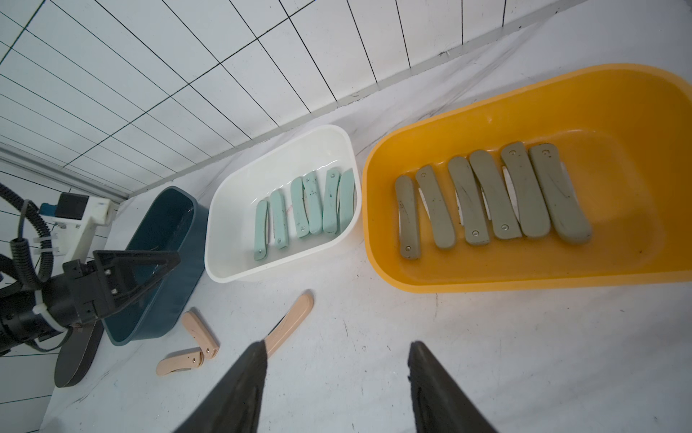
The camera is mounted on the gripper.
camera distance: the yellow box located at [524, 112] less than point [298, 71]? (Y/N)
Y

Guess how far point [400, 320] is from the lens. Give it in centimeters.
around 26.2 centimeters

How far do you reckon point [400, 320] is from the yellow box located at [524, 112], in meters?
around 0.233 meters

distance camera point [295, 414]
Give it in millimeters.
around 277 millimeters

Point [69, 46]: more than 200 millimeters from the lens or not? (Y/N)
Y

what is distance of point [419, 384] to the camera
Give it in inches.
around 3.2 inches

